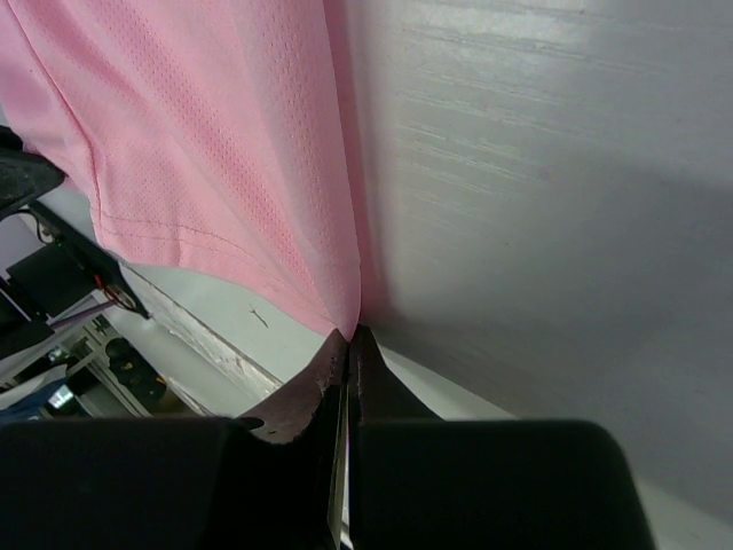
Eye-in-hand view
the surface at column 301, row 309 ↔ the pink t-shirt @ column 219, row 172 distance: 5.8 cm
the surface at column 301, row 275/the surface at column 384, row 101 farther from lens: the surface at column 301, row 275
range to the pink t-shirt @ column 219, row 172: 13.3 cm
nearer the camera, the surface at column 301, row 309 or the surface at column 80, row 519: the surface at column 80, row 519
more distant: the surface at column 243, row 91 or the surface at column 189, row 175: the surface at column 189, row 175
